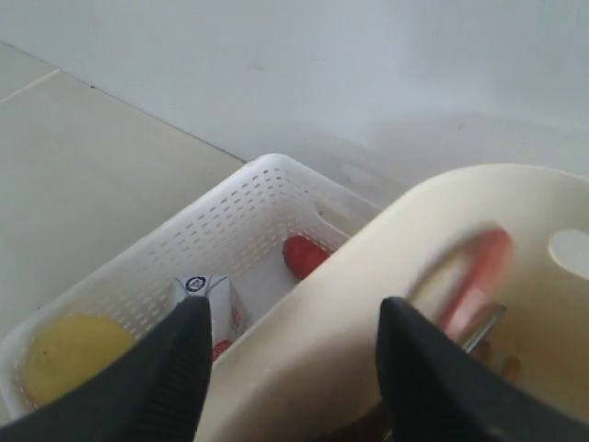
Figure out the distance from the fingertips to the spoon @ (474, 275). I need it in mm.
153 millimetres.

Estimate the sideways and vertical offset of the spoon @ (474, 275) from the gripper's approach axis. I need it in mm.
96 millimetres to the right, then 47 millimetres down.

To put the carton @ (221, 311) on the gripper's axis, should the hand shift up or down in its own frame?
Down.

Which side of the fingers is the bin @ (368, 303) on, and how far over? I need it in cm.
3.5 centimetres to the right.

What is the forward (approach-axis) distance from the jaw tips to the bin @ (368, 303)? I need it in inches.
3.3 inches.

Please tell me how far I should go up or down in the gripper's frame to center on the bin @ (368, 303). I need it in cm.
4.6 centimetres down.

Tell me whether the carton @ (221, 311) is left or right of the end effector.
Left.

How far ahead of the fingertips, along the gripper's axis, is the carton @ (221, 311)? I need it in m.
0.157 metres.

